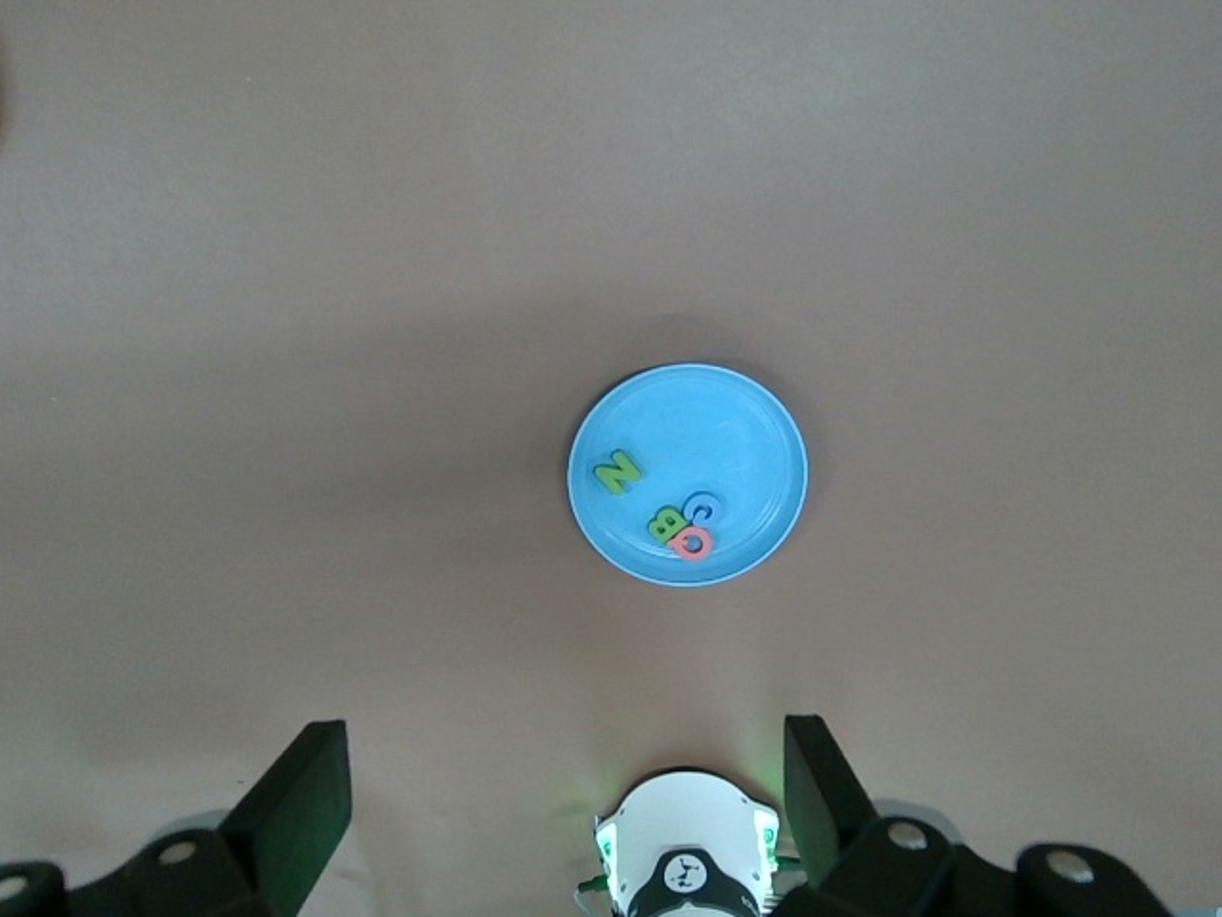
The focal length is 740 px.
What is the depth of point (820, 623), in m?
0.69
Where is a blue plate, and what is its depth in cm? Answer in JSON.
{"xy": [690, 457], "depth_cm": 63.1}
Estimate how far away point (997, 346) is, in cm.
59.4
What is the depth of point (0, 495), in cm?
66.3
